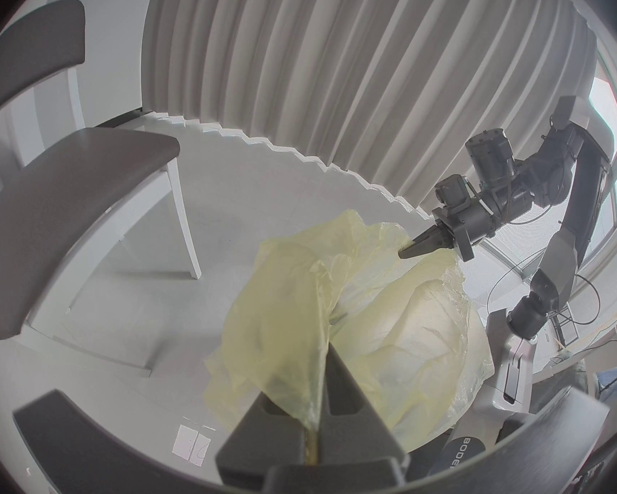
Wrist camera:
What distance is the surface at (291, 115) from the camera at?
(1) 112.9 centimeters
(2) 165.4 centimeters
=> (1) 112.9 centimeters
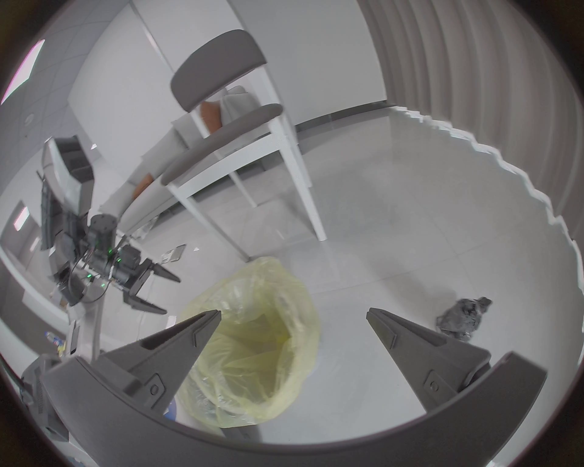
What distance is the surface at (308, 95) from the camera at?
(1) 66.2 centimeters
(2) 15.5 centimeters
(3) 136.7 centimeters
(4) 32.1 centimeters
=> (3) 136.7 centimeters
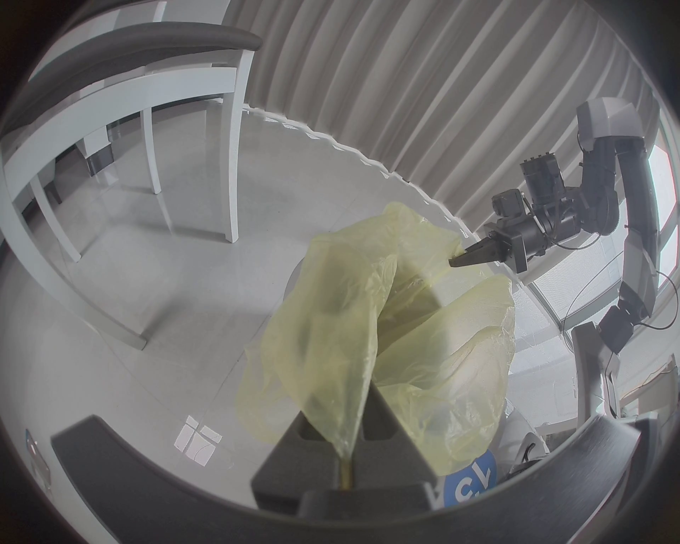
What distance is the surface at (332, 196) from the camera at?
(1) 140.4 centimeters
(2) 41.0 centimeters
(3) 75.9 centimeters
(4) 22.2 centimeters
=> (3) 75.9 centimeters
